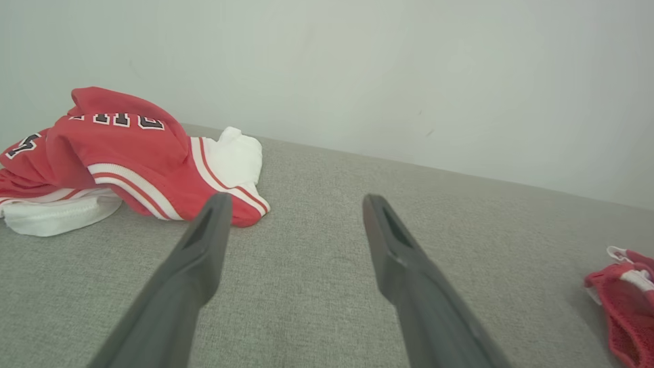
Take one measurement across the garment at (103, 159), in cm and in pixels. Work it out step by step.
True span ≈ 24.1 cm
Opposite edges: (2, 164), (261, 152)
Apparent span = √((261 − 2)² + (164 − 152)²) = 259 px
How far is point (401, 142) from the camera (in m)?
0.65
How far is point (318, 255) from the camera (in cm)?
26.9
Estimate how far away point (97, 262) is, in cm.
23.7
